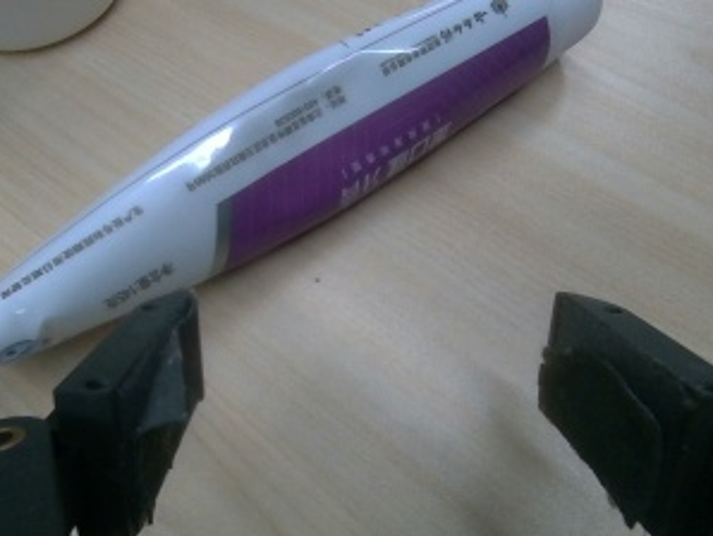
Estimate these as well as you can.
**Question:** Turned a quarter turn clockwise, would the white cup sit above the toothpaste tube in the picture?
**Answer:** yes

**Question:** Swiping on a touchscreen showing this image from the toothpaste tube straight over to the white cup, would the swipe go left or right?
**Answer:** left

